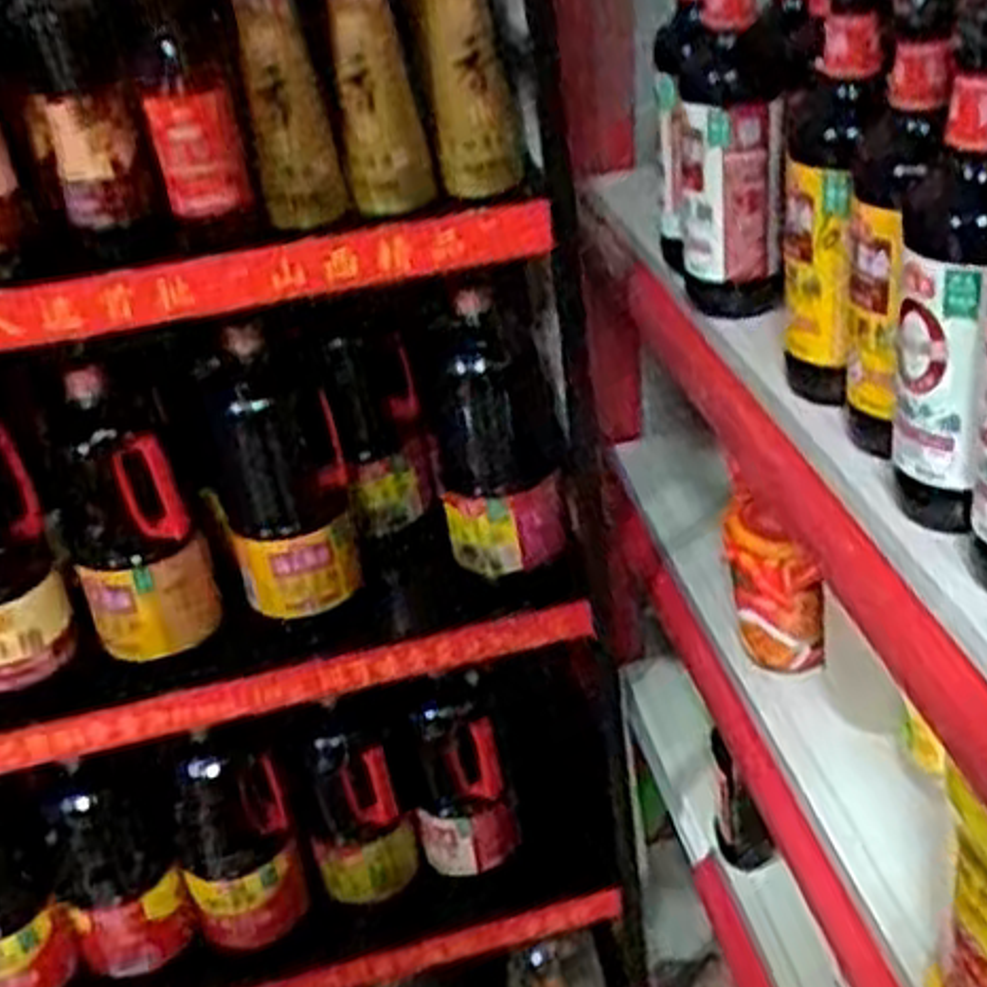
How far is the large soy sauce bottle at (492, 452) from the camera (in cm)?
120.2
